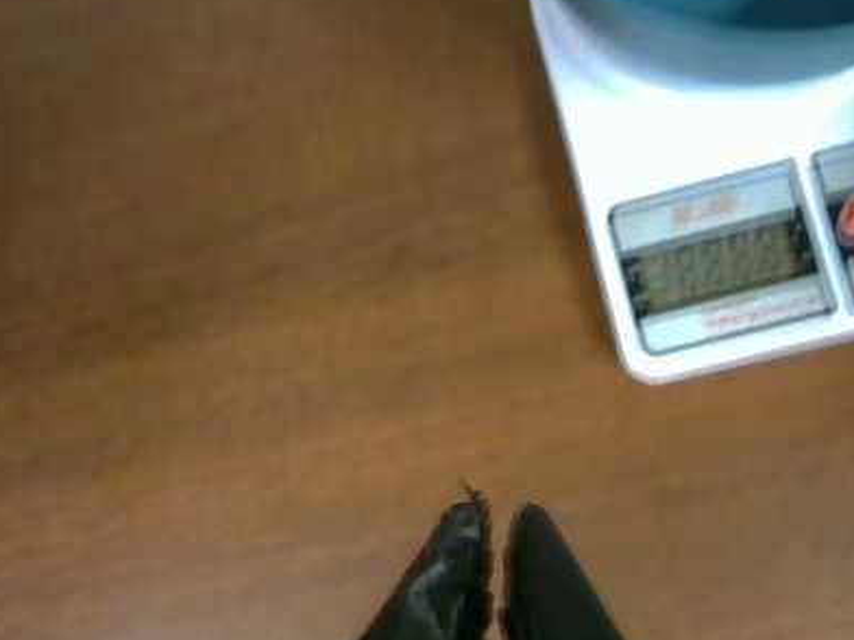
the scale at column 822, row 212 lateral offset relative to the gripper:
110 millimeters right
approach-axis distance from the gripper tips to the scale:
165 millimeters
